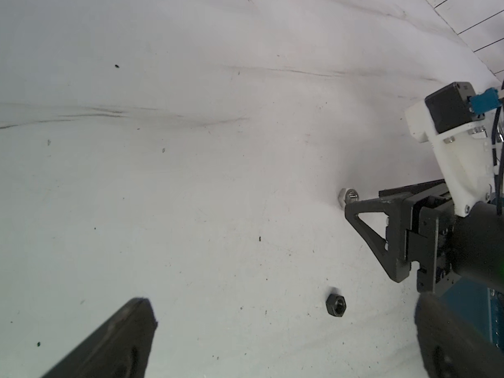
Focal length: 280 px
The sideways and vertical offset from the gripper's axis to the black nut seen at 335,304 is 2.5 in to the right and 6.6 in down.
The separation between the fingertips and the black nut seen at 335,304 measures 8.5 in.
